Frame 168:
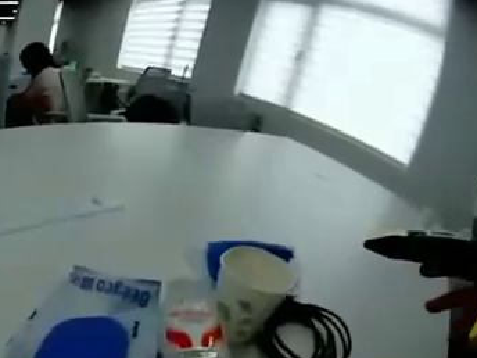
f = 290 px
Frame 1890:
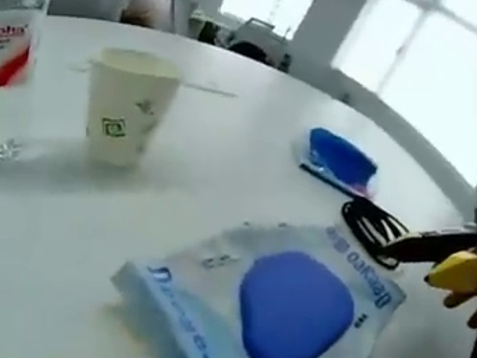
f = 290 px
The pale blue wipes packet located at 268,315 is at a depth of 15.6 centimeters.
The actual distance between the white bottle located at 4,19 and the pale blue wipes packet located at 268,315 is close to 23.6 centimeters.
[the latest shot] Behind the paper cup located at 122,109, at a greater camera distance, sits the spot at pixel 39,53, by 16.1 centimeters.
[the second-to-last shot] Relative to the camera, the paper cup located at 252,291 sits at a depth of 24.5 centimeters.
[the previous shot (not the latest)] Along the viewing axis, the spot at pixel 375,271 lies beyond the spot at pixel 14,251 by 21.2 centimeters.
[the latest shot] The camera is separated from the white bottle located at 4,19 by 11.1 centimeters.
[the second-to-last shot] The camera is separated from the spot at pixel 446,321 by 40.4 centimeters.
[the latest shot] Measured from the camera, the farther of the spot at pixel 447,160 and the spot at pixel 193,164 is the spot at pixel 447,160.
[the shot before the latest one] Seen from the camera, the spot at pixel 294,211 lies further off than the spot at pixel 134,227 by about 21.4 centimeters.
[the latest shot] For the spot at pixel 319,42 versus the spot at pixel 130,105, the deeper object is the spot at pixel 319,42.
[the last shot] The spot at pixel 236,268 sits 17.7 centimeters from the camera.
